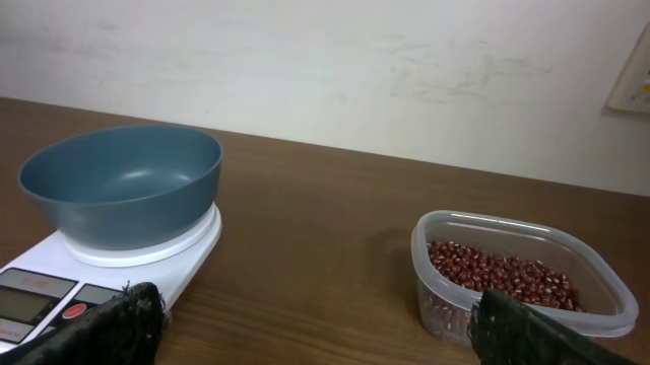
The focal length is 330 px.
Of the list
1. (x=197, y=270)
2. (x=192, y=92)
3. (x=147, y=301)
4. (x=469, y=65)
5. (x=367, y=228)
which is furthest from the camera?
(x=192, y=92)

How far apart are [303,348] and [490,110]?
0.480m

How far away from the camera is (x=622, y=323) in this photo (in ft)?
0.726

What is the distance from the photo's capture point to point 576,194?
0.546m

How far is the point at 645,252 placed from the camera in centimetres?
41.7

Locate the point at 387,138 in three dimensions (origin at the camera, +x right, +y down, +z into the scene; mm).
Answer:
(120, -79, 605)

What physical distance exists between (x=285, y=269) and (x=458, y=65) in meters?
0.419

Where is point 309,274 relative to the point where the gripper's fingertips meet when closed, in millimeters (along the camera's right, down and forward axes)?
(-13, 61, 245)

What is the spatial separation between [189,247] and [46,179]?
144 millimetres

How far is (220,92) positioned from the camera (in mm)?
627

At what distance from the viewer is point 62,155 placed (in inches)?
12.74

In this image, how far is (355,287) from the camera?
0.329 metres

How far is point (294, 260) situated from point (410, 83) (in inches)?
14.37

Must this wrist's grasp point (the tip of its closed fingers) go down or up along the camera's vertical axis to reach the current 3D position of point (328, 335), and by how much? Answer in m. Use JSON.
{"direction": "down", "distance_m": 0.096}

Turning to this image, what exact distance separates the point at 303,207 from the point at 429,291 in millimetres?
223

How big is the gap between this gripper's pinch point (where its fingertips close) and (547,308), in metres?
0.215

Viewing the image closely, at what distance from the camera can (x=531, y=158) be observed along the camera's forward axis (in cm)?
57.0

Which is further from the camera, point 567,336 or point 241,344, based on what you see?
point 241,344

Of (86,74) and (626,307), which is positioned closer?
(626,307)

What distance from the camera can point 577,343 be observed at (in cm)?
6.2

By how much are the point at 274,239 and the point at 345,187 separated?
163 mm

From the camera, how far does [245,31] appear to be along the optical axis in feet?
1.859

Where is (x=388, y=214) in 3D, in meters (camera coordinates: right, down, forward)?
(0.090, 0.045, 0.449)

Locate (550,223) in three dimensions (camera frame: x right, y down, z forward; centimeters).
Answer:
(32.3, 5.9, 46.1)

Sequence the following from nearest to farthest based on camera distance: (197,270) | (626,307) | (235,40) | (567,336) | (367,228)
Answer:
(567,336) → (626,307) → (197,270) → (367,228) → (235,40)

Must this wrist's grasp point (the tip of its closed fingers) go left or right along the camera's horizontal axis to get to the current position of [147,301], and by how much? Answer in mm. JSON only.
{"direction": "left", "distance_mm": 47}
